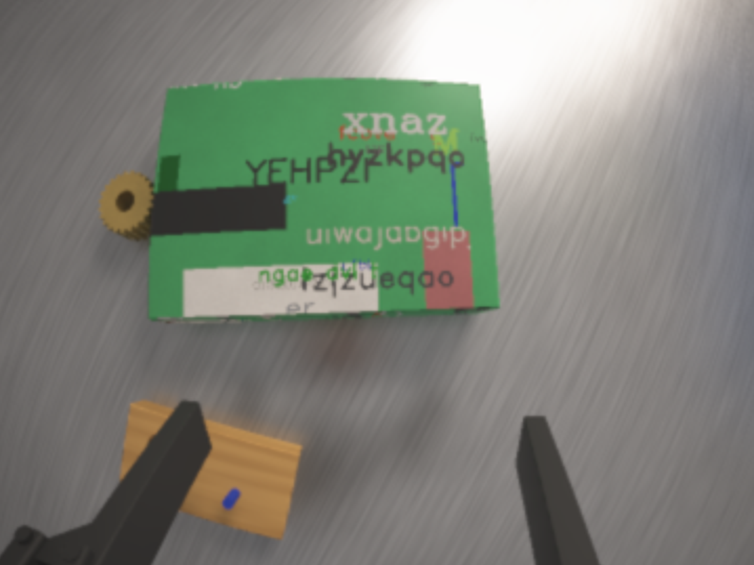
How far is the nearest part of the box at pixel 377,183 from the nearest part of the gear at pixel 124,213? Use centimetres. About 0.4 centimetres
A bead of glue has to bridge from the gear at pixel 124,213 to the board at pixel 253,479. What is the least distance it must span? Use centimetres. About 6.2 centimetres
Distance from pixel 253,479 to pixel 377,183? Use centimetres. About 11.1 centimetres
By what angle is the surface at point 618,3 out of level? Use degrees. About 0°
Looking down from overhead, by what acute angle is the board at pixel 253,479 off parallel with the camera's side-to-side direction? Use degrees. About 14°
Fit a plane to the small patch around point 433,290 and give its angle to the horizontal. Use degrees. About 0°
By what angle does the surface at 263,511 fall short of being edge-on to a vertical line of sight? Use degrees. About 90°
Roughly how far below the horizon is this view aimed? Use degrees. About 81°
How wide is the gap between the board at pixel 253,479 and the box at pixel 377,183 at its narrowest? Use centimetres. About 3.2 centimetres
